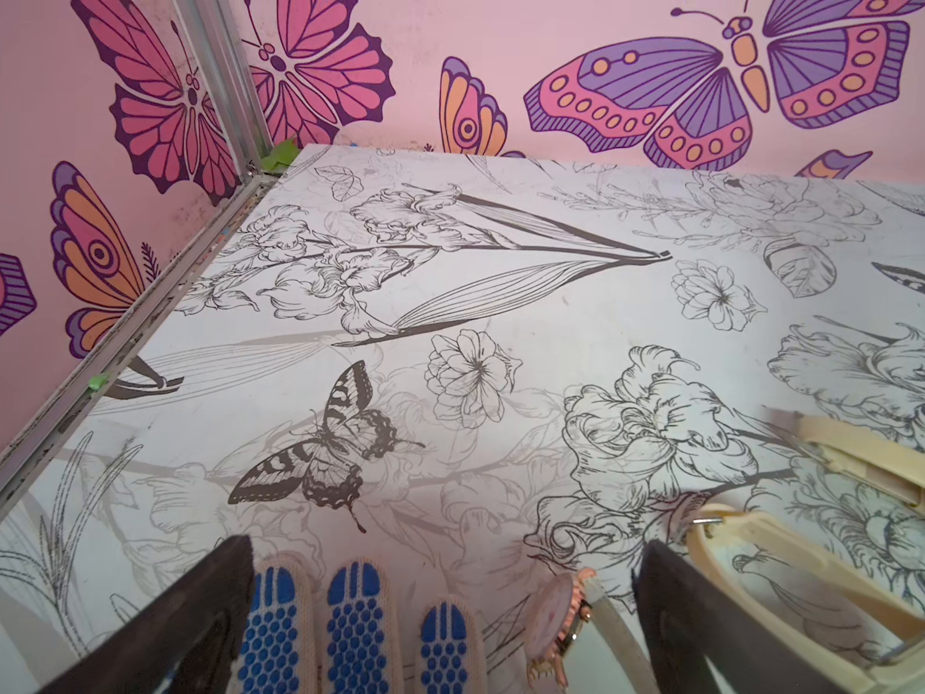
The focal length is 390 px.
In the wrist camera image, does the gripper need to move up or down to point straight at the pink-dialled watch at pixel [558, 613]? down
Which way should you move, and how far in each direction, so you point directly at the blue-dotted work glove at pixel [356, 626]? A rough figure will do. 3 cm to the left, 6 cm down
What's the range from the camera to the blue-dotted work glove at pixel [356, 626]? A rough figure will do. about 14 cm
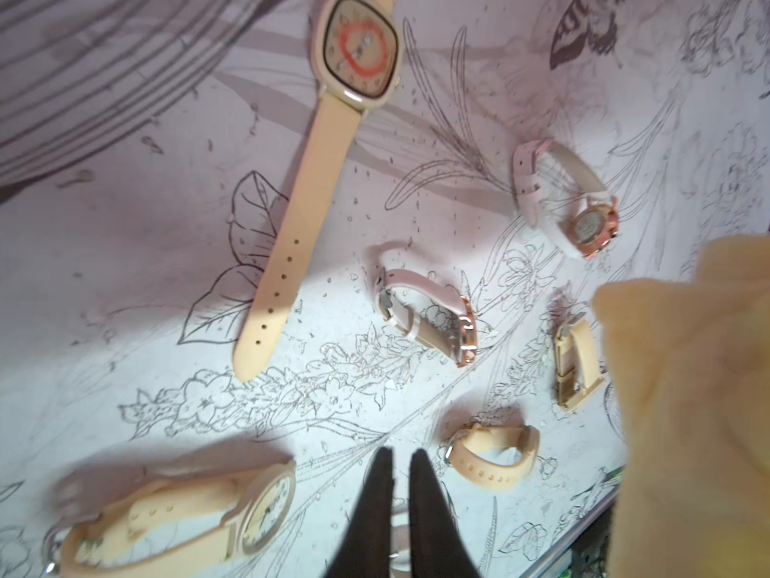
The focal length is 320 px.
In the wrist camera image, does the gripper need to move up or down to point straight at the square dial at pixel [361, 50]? up
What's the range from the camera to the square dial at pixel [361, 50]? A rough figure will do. about 12 cm
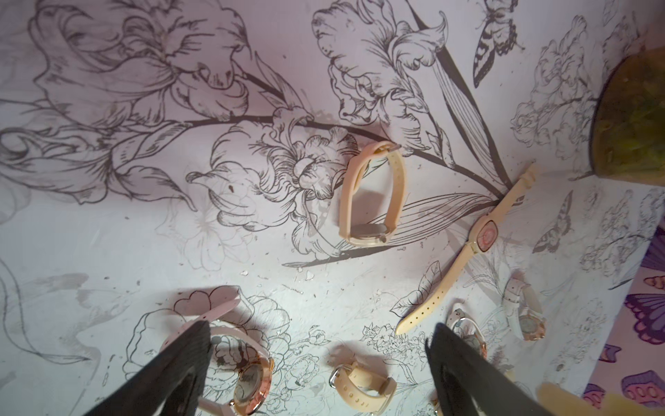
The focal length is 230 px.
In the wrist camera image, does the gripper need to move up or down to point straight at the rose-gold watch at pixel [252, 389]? down
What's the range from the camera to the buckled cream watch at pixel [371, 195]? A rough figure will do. about 18 cm
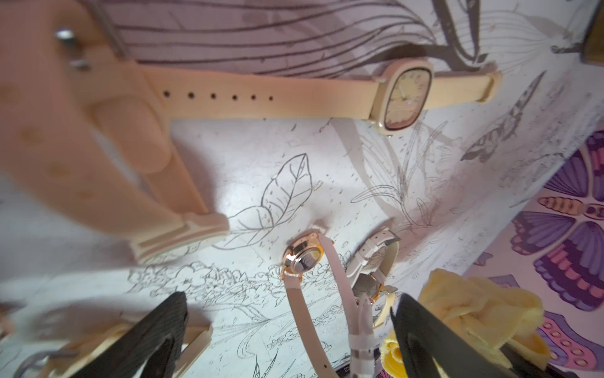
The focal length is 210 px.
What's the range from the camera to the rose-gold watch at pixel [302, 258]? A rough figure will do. about 14 cm
